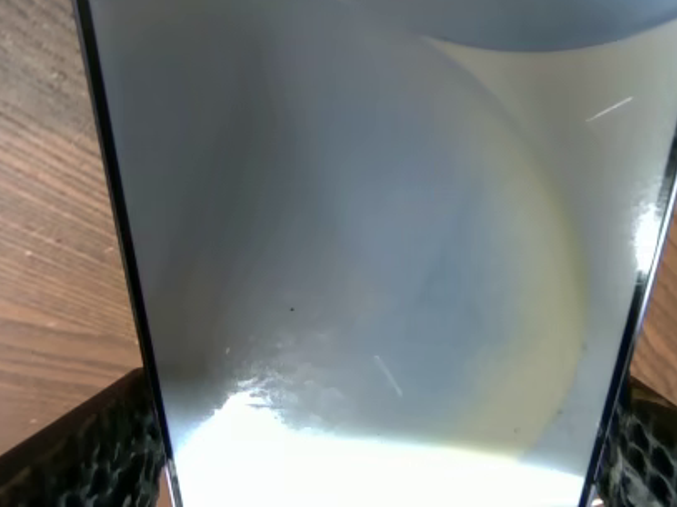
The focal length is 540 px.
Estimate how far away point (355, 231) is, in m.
0.074
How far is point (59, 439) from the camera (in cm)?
6.7
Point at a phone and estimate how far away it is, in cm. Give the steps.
Pixel: (391, 190)
Opposite edges: (113, 207), (671, 207)
Size in pixels = 671 − 113 = 558 px
Physical size ≈ 7.5 cm
Distance from the camera = focal length × physical size ÷ size in pixels = 540 × 7.5 ÷ 558 = 7.3 cm
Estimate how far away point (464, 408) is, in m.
0.085
